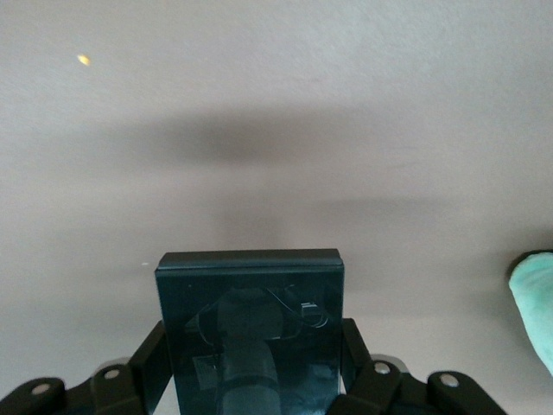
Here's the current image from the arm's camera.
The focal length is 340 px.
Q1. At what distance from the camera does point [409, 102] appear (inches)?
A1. 7.2 inches.

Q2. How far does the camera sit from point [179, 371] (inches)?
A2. 5.3 inches.

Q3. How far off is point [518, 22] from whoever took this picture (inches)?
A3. 6.6 inches.

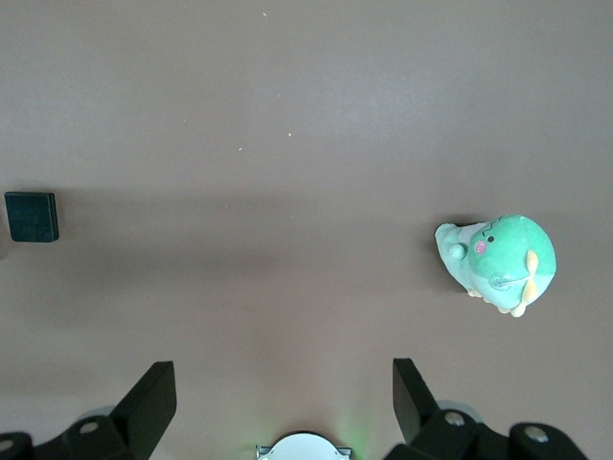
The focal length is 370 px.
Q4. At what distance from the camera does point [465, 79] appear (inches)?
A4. 22.3 inches.

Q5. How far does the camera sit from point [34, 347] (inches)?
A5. 27.0 inches.

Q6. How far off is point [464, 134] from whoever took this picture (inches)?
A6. 23.1 inches.

